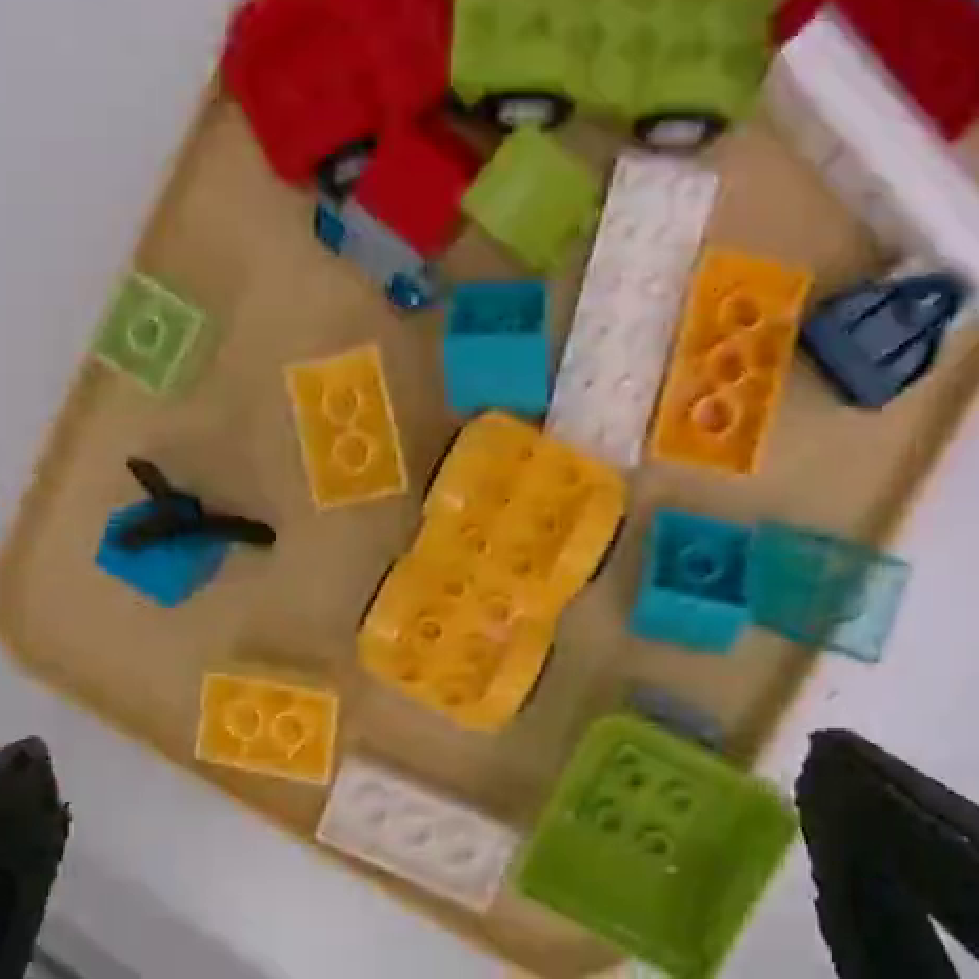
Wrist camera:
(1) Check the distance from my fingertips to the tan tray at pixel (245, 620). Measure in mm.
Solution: 223 mm
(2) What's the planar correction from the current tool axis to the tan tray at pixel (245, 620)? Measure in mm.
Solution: left: 69 mm, down: 108 mm
